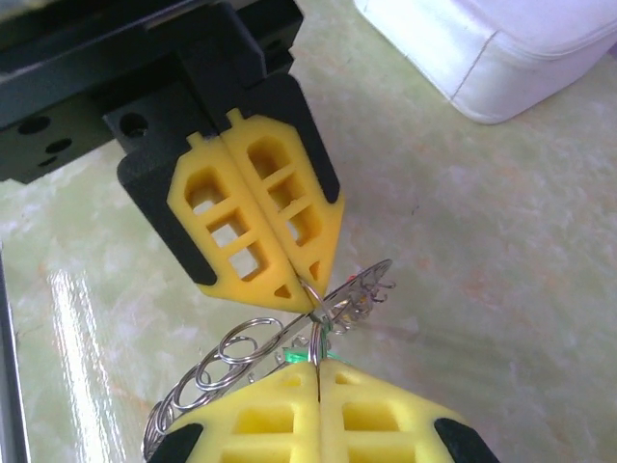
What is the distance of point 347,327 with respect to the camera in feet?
0.922

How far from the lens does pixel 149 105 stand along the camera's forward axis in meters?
0.090

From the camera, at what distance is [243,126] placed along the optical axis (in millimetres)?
97

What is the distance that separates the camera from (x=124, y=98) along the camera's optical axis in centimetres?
9.1

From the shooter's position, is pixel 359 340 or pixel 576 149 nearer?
pixel 359 340

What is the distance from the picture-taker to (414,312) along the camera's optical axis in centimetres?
30.8

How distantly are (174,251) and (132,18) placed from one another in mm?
55

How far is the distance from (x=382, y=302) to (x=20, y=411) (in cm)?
26.6

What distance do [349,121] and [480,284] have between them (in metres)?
0.200

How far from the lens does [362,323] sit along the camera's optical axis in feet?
0.981

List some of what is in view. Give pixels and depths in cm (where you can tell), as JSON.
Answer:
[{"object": "keyring", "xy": [228, 360]}, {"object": "white box", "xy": [501, 49], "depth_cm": 33.2}]

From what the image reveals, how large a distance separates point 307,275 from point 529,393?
27.2 centimetres

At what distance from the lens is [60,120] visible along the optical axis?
0.280 feet

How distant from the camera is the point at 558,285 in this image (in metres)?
0.334

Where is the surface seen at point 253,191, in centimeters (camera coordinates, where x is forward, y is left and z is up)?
(10.1, 1.6, 1.1)

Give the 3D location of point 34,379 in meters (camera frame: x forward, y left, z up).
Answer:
(0.255, 0.190, -0.101)

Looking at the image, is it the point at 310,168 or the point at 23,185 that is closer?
the point at 310,168

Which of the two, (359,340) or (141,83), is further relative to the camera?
(359,340)
